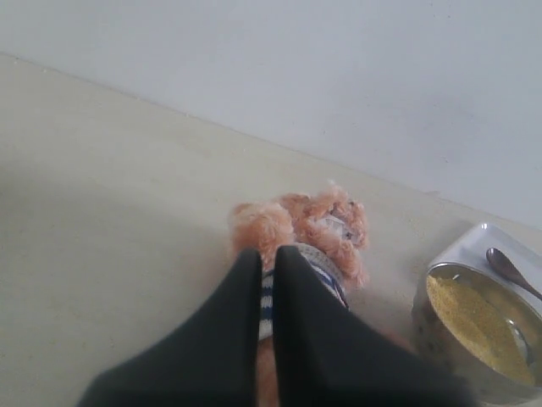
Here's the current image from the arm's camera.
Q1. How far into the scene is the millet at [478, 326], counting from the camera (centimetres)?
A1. Looks like 42.4 cm.

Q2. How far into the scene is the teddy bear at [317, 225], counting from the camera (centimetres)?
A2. Looks like 36.9 cm.

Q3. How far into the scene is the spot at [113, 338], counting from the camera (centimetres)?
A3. Looks like 32.5 cm.

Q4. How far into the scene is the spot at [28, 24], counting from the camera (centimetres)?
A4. Looks like 62.8 cm.

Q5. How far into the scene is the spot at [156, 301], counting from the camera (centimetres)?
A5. Looks like 36.6 cm.

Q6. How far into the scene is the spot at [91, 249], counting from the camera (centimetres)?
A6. Looks like 39.0 cm.

